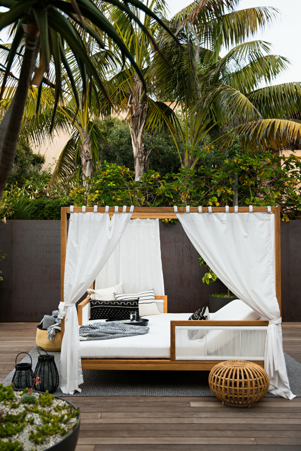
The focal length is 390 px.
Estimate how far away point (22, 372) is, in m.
3.39
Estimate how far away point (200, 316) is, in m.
4.12
